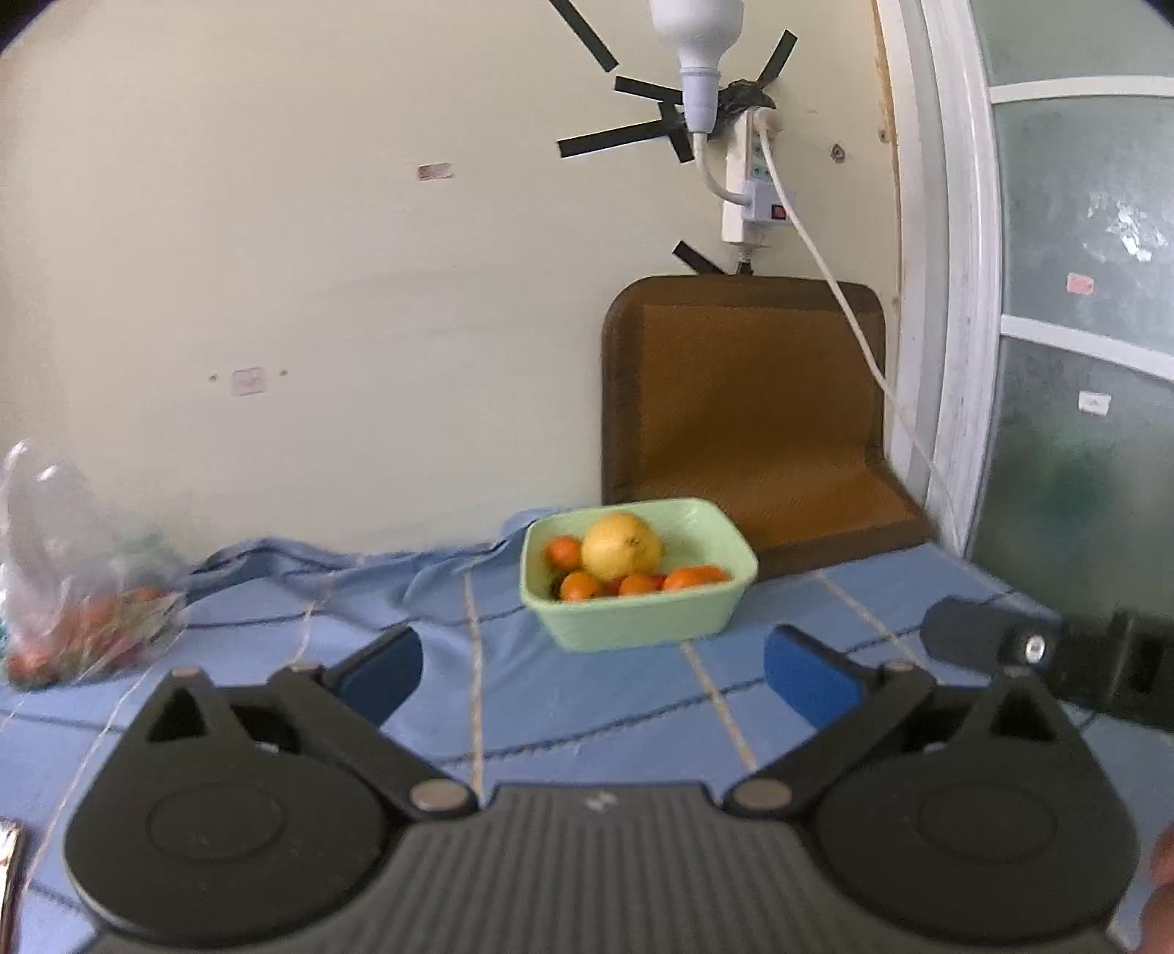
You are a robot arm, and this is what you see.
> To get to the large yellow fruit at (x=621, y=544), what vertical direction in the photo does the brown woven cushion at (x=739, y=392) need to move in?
Down.
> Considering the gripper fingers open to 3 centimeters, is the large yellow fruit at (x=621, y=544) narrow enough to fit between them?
No.
